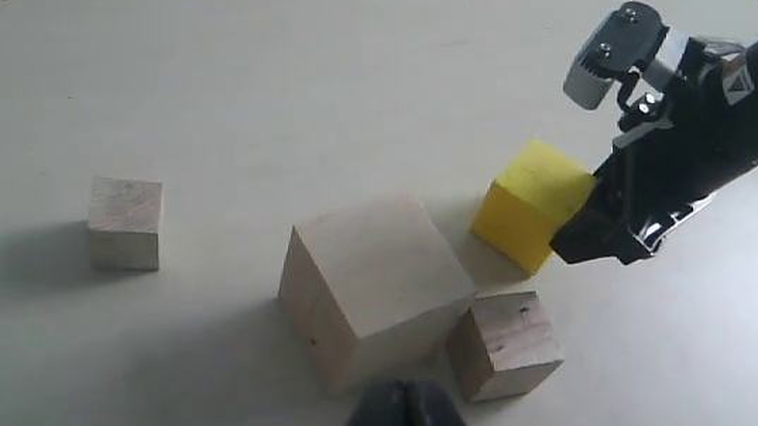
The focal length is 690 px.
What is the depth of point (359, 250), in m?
0.386
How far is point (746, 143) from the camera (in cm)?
36.5
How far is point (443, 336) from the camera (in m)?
0.429
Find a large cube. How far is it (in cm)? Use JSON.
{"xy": [374, 287], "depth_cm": 37.5}
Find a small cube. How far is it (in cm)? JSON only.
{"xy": [127, 223], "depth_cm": 40.4}
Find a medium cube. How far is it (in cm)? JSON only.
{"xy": [506, 346], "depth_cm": 41.3}
